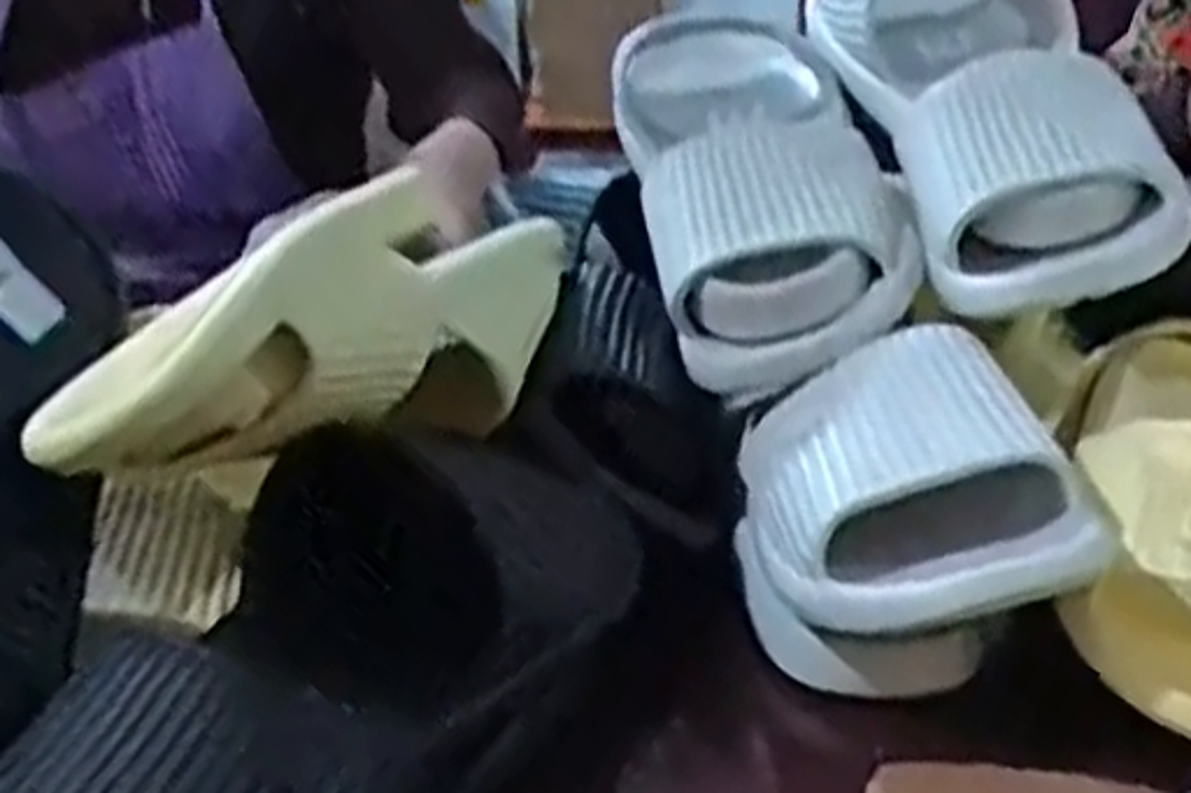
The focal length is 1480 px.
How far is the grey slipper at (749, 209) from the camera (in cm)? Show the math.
Edges: (675, 13), (779, 394)
Actual size across the line of sight ≈ 17.7 cm
Apparent size = sqrt((779 - 675)^2 + (394 - 13)^2) = 395 px
Distance = focal length * actual size / apparent size = 1480 * 17.7 / 395 = 66.3 cm
